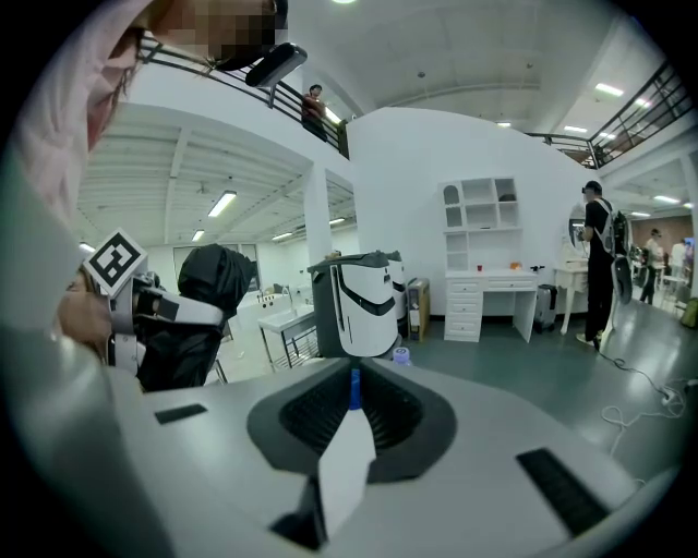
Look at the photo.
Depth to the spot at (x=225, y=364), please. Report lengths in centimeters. Depth: 194.2 cm.
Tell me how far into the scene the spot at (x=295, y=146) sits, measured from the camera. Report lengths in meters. About 1.516 m from the camera.
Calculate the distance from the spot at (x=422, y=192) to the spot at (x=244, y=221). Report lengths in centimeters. Estimated: 419.4 cm.
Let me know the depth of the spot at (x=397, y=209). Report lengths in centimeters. I'd estimate 225.6 cm.
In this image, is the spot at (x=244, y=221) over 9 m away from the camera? No.
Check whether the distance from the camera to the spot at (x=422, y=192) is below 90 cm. No.
